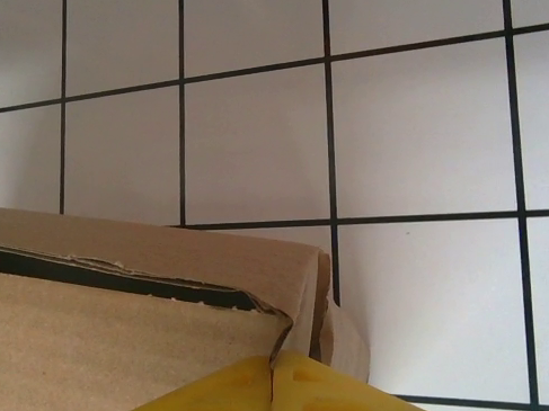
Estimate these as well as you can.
Prompt: Where along the depth axis is the spot at pixel (148,124), counting from the camera?
[1] 1.411 metres [2] 0.307 metres [3] 0.658 metres [4] 3.022 metres
Response: 2

Prompt: Please tell me the depth of the box located at (69,358) as seen from the camera.
[1] 0.212 metres [2] 0.059 metres [3] 0.112 metres
Response: 3

Prompt: In this photo, does the spot at pixel (42,136) lie less than 0.6 metres from the point the shot was taken from?
[1] Yes [2] No
Response: 1

Prompt: Estimate the real-world distance between the spot at pixel (514,287) and the box located at (69,358).
[1] 0.121 metres [2] 0.218 metres
Response: 2

Prompt: How much distance separates the camera from the spot at pixel (514,287)?
[1] 0.510 metres [2] 0.236 metres
Response: 2

Prompt: Check if the spot at pixel (94,374) is closer to camera than the spot at pixel (87,47).
[1] Yes [2] No
Response: 1

Prompt: Checking: how far is the spot at pixel (342,167) from my camera right now?
[1] 0.268 metres [2] 0.519 metres
Response: 1

Prompt: Tell me the distance between the camera and the spot at pixel (82,110).
[1] 1.644 metres [2] 0.557 metres [3] 0.324 metres [4] 0.957 metres
Response: 3

